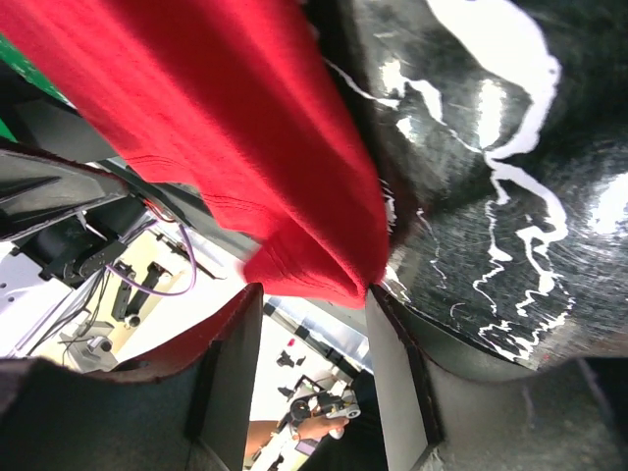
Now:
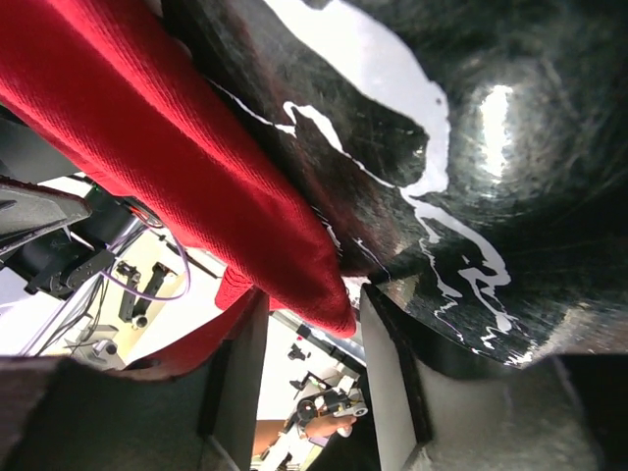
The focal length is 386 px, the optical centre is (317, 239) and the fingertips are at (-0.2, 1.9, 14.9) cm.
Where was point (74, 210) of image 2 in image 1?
[112, 189]
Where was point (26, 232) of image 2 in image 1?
[66, 207]
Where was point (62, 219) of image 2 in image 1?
[101, 197]
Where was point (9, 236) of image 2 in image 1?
[50, 211]
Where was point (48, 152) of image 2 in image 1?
[87, 138]
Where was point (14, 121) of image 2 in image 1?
[57, 106]
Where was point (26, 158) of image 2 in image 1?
[62, 141]
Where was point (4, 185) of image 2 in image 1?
[53, 162]
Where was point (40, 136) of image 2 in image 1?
[86, 121]
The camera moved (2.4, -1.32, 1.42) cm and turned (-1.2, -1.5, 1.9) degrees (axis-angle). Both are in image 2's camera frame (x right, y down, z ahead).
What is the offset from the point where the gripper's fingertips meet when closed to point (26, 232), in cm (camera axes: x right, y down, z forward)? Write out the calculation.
Same point in image 1: (66, 207)
Lens distortion: small
Without the rotation = (66, 207) rotated by (1.2, 1.5, -1.9) degrees = (79, 207)
Shift in x = 79 − 26 = 53 px
Pixels from centre = 79 − 317 = -238 px
Depth = (focal length × move right − pixels from centre × move ahead) ÷ shift = (386 × 2.4 − (-238) × 1.42) ÷ 53 = (926.4 − (-337.96)) ÷ 53 = 1264.36 ÷ 53 = 23.9 cm
Right of the camera ≈ -18.4 cm
Down from the camera ≈ -0.5 cm
Offset = (right, down, depth) − fingertips = (-18.4, -0.5, 23.9) − (-0.2, 1.9, 14.9) = (-18.2, -2.4, 9.0) cm
If I closed now, would that point be between the fingertips? no
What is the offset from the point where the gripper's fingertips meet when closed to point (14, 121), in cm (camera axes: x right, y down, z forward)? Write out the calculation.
Same point in image 1: (57, 106)
Lens distortion: small
Without the rotation = (57, 106) rotated by (1.2, 1.5, -1.9) degrees = (65, 108)
Shift in x = 65 − 14 = 51 px
Pixels from centre = 65 − 317 = -252 px
Depth = (focal length × move right − pixels from centre × move ahead) ÷ shift = (386 × 2.4 − (-252) × 1.42) ÷ 51 = (926.4 − (-357.84)) ÷ 51 = 1284.24 ÷ 51 = 25.2 cm
Right of the camera ≈ -20.2 cm
Down from the camera ≈ -7.8 cm
Offset = (right, down, depth) − fingertips = (-20.2, -7.8, 25.2) − (-0.2, 1.9, 14.9) = (-20.0, -9.7, 10.3) cm
If I closed now, would that point be between the fingertips? no
